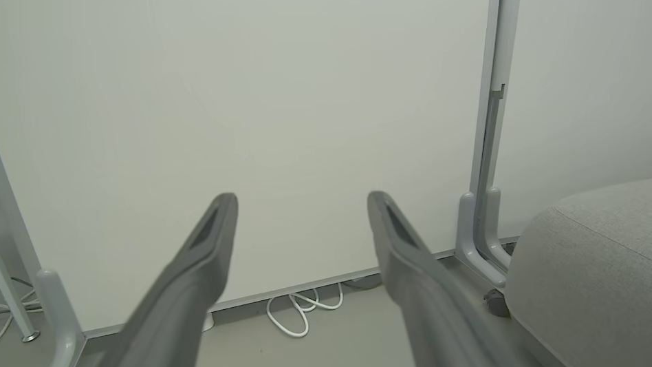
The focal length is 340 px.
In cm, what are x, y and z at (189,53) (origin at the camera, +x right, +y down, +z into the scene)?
(-24.1, -23.1, 58.2)

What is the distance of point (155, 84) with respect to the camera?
58.4 centimetres

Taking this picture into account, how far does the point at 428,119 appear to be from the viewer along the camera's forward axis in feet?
2.504

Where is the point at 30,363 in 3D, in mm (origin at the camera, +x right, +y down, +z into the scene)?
(-682, 417, 732)

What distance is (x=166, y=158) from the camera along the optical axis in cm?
63.2

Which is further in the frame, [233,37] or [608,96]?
[608,96]

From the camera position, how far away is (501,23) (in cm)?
73.4

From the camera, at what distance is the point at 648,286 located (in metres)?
0.415

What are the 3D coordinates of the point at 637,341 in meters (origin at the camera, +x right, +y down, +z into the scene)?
(0.397, 0.201, 0.421)

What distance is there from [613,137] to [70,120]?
1.305m

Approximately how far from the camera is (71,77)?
54.3 centimetres

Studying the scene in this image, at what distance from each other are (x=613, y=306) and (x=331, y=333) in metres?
0.531

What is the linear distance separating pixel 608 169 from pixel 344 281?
829 millimetres

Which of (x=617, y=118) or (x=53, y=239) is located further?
(x=617, y=118)

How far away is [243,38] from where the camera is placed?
1.963ft

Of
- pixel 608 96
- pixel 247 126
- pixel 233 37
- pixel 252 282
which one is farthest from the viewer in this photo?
pixel 608 96

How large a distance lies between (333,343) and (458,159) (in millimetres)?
520

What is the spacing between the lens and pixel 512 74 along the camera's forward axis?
78.1 cm

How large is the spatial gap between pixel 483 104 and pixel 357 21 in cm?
36.3

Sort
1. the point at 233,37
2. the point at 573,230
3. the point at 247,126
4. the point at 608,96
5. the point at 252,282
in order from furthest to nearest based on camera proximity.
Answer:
1. the point at 608,96
2. the point at 252,282
3. the point at 247,126
4. the point at 233,37
5. the point at 573,230

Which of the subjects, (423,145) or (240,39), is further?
(423,145)

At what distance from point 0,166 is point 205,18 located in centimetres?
44.9

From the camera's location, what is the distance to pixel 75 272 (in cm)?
65.9
